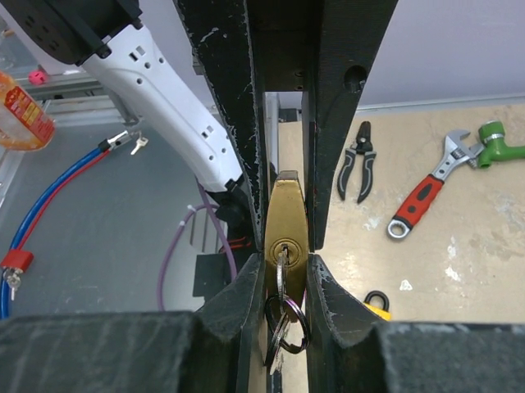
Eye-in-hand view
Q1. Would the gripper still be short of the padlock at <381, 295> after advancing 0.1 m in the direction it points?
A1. yes

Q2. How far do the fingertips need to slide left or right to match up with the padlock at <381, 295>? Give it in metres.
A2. 0.125 m right

